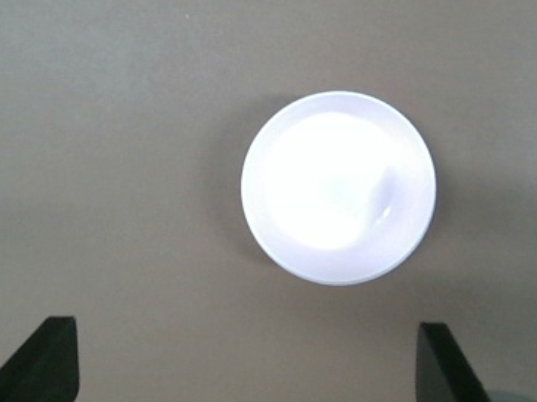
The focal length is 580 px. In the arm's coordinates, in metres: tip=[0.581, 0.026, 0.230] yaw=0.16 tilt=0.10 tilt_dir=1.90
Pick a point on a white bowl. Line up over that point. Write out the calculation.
White bowl: at (336, 183)
Spot straight below the gripper: (275, 235)
Gap right in the image ≈ 0.043 m
Gap up in the image ≈ 0.032 m
Image right, in the arm's axes = (cos(yaw), sin(yaw)) = (cos(0.16), sin(0.16)) = (0.987, 0.159)
Image up, in the arm's axes = (-sin(yaw), cos(yaw)) = (-0.159, 0.987)
Move = gap right × image right + gap up × image up = 0.043 × (0.987, 0.159) + 0.032 × (-0.159, 0.987) = (0.037, 0.038) m
Target = tip + move = (0.581, 0.026) + (0.037, 0.038) = (0.618, 0.064) m
Distance to move = √(0.037² + 0.038²) = 0.053 m
Lined up before moving (within 0.02 m)? 0.053 ≥ 0.02, so no
